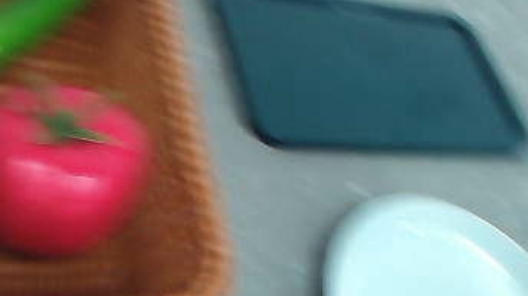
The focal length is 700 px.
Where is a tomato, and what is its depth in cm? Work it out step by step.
Location: (56, 161)
Endpoints: (56, 88), (56, 255)
Span in the image = 255 - 88 = 167 px
Real span ≈ 7.6 cm
Distance = focal length · real span / span in the image = 700 · 7.6 / 167 = 31.9 cm
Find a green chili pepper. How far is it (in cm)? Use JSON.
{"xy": [2, 31], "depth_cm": 36.9}
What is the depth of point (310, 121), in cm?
48.9
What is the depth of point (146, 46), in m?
0.39
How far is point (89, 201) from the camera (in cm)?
29.7
